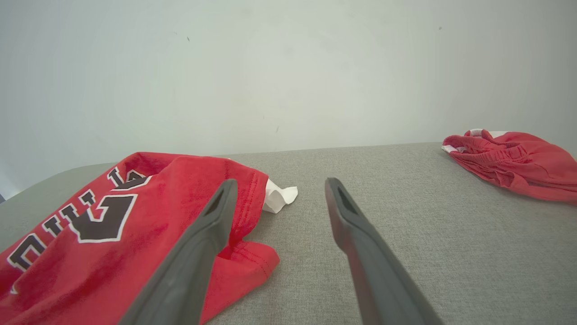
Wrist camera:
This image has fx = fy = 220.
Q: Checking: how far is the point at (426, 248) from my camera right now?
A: About 8.3 inches from the camera.
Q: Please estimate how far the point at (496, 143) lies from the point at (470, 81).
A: The distance is about 11.6 inches.
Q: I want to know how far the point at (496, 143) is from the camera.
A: 12.0 inches or so.
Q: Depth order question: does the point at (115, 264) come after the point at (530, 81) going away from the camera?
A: No
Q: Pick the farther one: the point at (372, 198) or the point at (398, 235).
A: It's the point at (372, 198).
